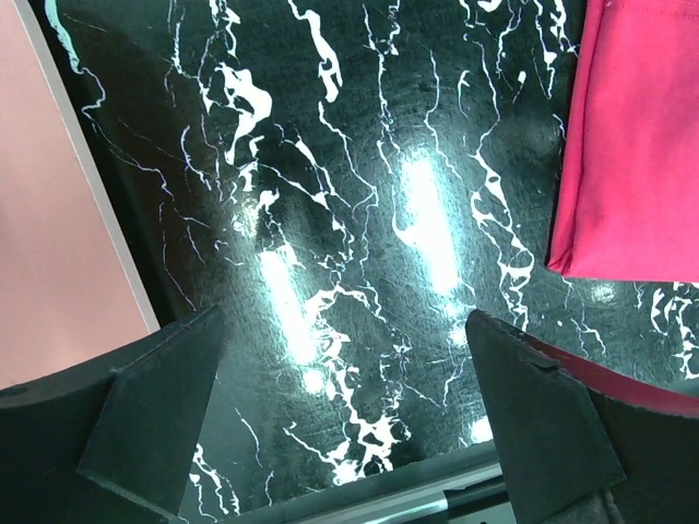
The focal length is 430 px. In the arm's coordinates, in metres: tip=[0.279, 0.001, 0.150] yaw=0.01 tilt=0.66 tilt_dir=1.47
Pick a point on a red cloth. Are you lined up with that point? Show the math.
Red cloth: pixel (627, 226)
Spot straight below the gripper: (329, 250)
Gap right in the picture ≈ 0.200 m
Gap up in the picture ≈ 0.020 m
Picture right, in the arm's axes = (cos(yaw), sin(yaw)) = (cos(0.01), sin(0.01)) = (1.000, 0.010)
Picture up, in the arm's axes = (-sin(yaw), cos(yaw)) = (-0.010, 1.000)
Move = gap right · picture right + gap up · picture up = 0.200 · (1.000, 0.010) + 0.020 · (-0.010, 1.000) = (0.200, 0.022) m
Target = tip + move = (0.279, 0.001) + (0.200, 0.022) = (0.479, 0.023) m
Length of the move = √(0.200² + 0.022²) = 0.201 m
Lined up (within 0.02 m)? 0.201 ≥ 0.02, so no
